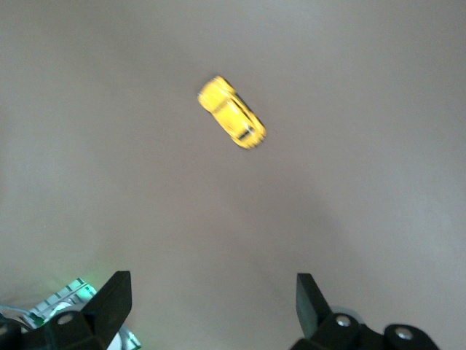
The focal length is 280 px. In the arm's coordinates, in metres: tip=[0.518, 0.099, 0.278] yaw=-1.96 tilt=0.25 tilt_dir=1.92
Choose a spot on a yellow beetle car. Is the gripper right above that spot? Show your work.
Yellow beetle car: at (219, 98)
Spot straight below the gripper: (260, 164)
Offset right in the image ≈ -0.053 m
Offset up in the image ≈ 0.097 m
Image right, in the arm's axes = (cos(yaw), sin(yaw)) = (cos(-1.96), sin(-1.96)) = (-0.379, -0.925)
Image up, in the arm's axes = (-sin(yaw), cos(yaw)) = (0.925, -0.379)
Move = offset right × image right + offset up × image up = -0.053 × (-0.379, -0.925) + 0.097 × (0.925, -0.379) = (0.110, 0.012) m
New position = tip + move = (0.518, 0.099) + (0.110, 0.012) = (0.628, 0.111) m
Distance to move = √(0.110² + 0.012²) = 0.111 m
Lined up (within 0.02 m)? 0.111 ≥ 0.02, so no
